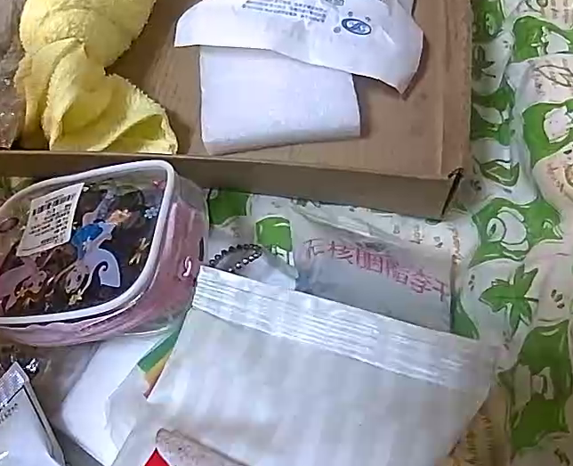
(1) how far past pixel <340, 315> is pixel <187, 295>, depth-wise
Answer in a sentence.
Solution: The distance from the camera to pixel <187, 295> exceeds that to pixel <340, 315> by 7.1 cm.
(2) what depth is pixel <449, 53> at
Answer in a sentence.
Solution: From the viewpoint of this photo, pixel <449, 53> is 24.4 cm away.
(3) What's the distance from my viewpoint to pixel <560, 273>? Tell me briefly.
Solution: Looking through the camera, pixel <560, 273> is about 16.2 cm away.
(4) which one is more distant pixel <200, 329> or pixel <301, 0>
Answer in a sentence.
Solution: Checking pixel <200, 329> against pixel <301, 0>, the farther from the camera turns out to be pixel <301, 0>.
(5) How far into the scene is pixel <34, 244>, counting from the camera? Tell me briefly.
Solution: The camera's distance to pixel <34, 244> comes out to 20.1 cm.
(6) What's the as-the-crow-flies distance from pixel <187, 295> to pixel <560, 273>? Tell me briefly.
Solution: The distance from pixel <187, 295> to pixel <560, 273> is 12.5 cm.
